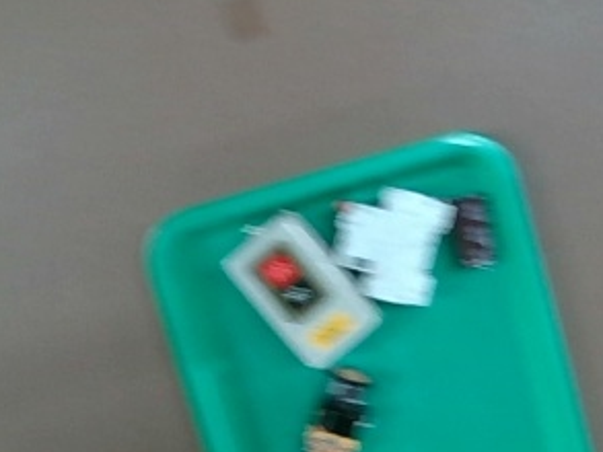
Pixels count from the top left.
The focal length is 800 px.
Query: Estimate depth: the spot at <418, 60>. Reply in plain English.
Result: Along the camera's viewing axis, the spot at <418, 60> is 56.5 centimetres out.
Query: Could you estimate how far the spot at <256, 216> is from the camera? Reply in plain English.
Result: The camera's distance to the spot at <256, 216> comes out to 57.1 centimetres.
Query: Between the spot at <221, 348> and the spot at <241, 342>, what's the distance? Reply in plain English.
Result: The 3D distance between the spot at <221, 348> and the spot at <241, 342> comes to 1.6 centimetres.
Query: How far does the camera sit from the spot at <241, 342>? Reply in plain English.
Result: Along the camera's viewing axis, the spot at <241, 342> is 59.1 centimetres out.
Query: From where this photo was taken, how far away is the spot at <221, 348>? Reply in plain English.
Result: The camera is separated from the spot at <221, 348> by 59.0 centimetres.
